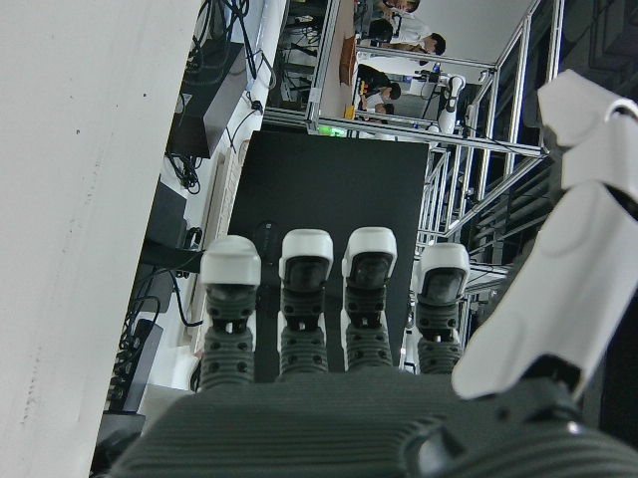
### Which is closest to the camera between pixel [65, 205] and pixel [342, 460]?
pixel [342, 460]

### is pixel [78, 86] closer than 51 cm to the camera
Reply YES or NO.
YES

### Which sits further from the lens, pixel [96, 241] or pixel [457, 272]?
pixel [96, 241]

